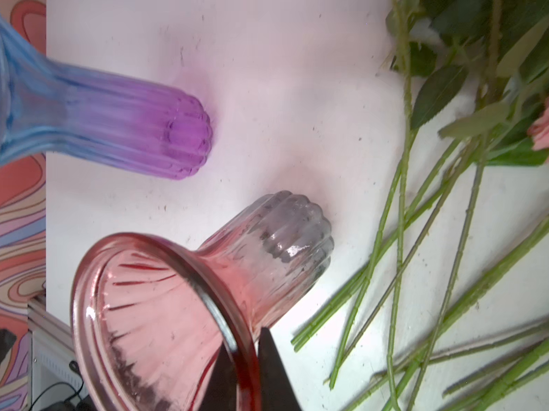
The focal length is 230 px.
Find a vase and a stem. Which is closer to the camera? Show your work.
Vase: pixel (10, 105), depth ~ 12.3 cm
Stem: pixel (458, 252), depth ~ 20.9 cm
Depths: 12.3 < 20.9
Closer: vase
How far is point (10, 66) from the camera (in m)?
0.121
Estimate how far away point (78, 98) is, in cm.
17.1
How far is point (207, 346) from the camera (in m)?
0.136
